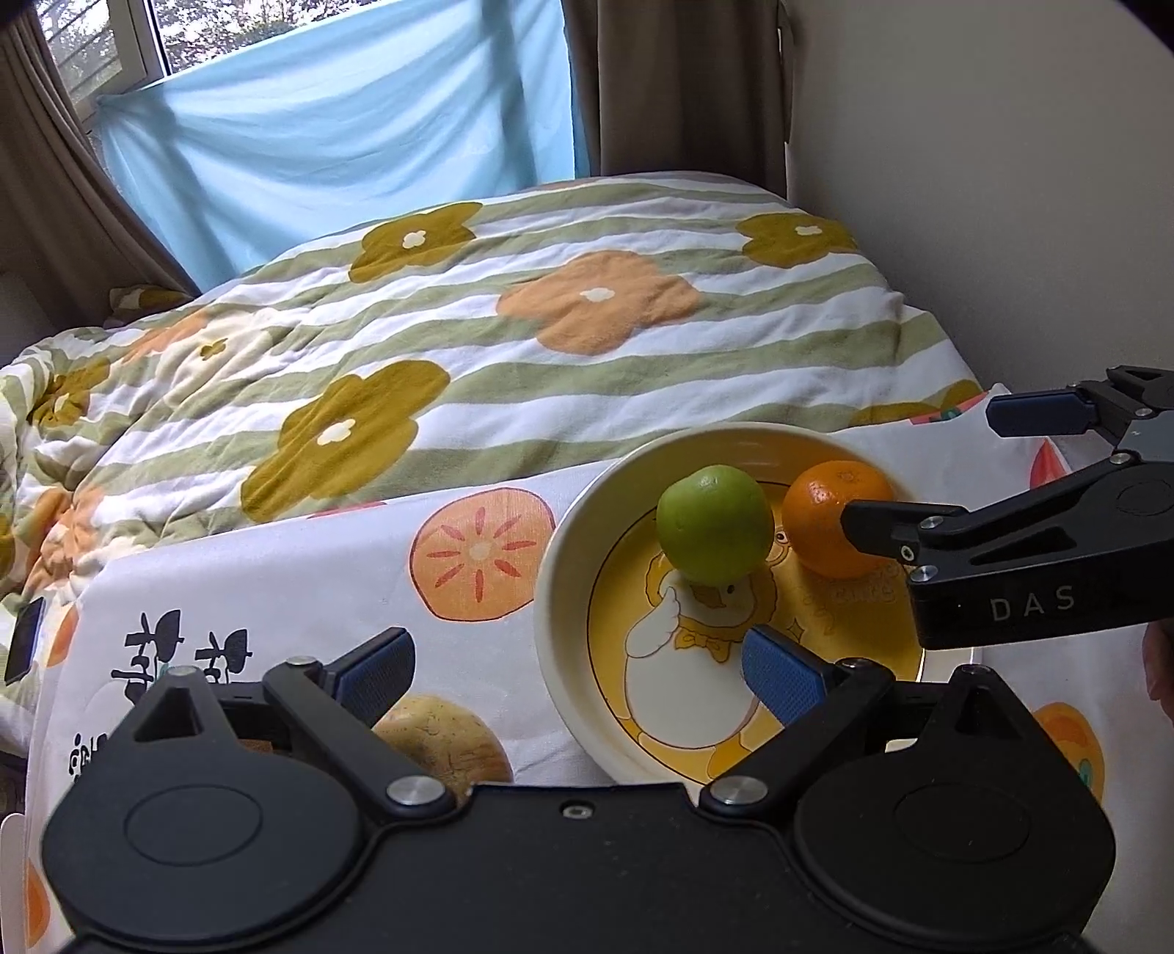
How wide should I open the fingers to get around the green round fruit near (715, 521)? No need to be exact.
=> 5 cm
